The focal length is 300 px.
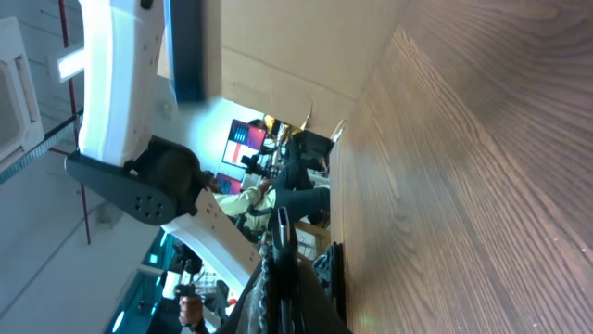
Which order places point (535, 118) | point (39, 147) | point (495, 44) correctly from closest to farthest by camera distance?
1. point (535, 118)
2. point (495, 44)
3. point (39, 147)

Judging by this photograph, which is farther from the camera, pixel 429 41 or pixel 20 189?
pixel 20 189

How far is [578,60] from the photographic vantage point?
0.26 meters

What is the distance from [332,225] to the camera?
28.62 inches

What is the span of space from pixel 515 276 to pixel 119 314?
4596 mm

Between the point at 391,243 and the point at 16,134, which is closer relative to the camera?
the point at 391,243

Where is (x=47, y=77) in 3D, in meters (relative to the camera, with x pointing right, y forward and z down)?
(-2.333, 2.819, -0.834)

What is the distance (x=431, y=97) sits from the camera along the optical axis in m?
0.47

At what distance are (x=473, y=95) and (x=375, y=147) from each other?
25.9 centimetres

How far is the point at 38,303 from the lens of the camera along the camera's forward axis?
10.857 ft

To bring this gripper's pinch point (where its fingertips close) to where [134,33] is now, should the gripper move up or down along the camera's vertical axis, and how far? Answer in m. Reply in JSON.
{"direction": "up", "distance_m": 0.145}

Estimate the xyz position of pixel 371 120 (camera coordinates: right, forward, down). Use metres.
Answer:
(0.182, 0.711, -0.107)

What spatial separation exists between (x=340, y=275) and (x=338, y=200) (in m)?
0.21

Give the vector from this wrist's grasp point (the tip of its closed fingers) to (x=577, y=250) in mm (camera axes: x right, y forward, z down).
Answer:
(200, 115, 24)

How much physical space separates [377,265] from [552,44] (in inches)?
13.50

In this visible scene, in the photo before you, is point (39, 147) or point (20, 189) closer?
point (39, 147)

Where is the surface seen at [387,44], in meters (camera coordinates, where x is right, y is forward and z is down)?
(0.238, 0.760, -0.308)

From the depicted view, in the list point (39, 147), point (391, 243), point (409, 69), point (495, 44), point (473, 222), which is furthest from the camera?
point (39, 147)

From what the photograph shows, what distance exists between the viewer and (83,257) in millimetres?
3777

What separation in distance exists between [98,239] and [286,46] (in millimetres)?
4320

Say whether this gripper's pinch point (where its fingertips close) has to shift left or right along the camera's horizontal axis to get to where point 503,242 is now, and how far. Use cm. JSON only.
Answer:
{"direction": "right", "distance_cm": 18.8}

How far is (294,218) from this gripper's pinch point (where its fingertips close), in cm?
193.6

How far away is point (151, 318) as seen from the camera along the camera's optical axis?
395.8 cm

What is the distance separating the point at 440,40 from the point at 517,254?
0.39 m

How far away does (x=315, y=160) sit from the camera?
3095mm

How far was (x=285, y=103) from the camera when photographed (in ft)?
2.93

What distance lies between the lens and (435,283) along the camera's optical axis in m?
0.33
